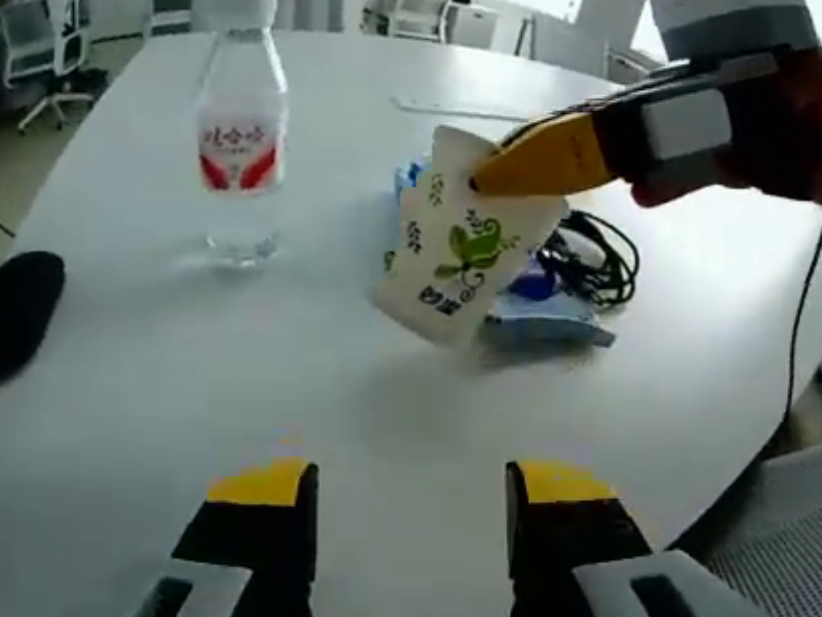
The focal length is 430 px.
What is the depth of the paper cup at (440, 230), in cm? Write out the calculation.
Actual span: about 5.7 cm
Edge pixels: (400, 200), (511, 283)
Apparent span = sqrt((511 - 400)^2 + (283 - 200)^2) = 139 px
Distance = focal length * actual span / apparent span = 430 * 5.7 / 139 = 17.6 cm
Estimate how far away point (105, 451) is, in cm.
15.7
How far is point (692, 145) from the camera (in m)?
0.12
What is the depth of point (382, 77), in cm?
67.7
